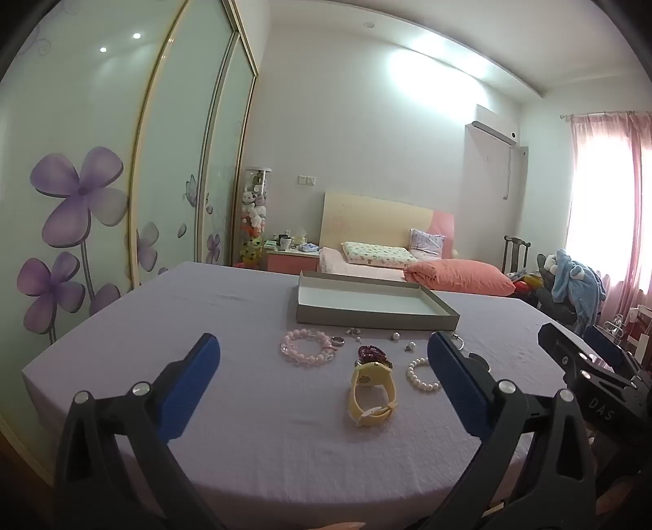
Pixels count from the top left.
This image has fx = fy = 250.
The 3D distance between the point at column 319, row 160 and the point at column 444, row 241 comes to 1.6m.
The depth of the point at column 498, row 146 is 2.4m.
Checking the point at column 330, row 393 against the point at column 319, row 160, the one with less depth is the point at column 330, row 393.
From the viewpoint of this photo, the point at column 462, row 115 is 2.3m away.
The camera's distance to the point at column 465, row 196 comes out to 2.6m.
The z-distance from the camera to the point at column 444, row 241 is 2.5m.
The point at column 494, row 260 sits 2.8m from the camera.
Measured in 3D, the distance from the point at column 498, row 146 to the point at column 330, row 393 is 3.6m.
